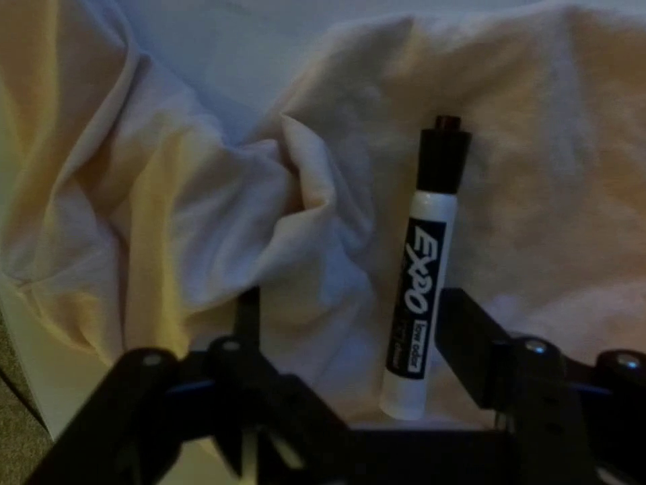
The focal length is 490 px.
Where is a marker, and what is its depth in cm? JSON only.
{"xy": [445, 142], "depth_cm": 18.4}
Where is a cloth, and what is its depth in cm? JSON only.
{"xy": [169, 216], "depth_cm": 16.1}
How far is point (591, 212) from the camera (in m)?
0.195
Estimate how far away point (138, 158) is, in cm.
18.6
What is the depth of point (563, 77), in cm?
17.6
